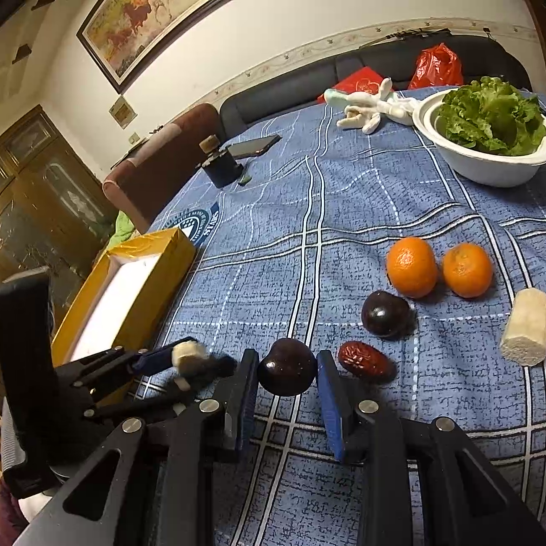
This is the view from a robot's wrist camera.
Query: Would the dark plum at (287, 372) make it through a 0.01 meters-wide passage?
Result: No
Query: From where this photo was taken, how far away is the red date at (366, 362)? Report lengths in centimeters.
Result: Approximately 12.6 centimeters
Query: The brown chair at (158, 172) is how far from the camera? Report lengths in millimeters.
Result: Approximately 1224 millimeters
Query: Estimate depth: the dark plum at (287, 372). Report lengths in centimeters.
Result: Approximately 10.8 centimeters
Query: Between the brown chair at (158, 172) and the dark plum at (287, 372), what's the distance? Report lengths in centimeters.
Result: Approximately 149.9 centimeters
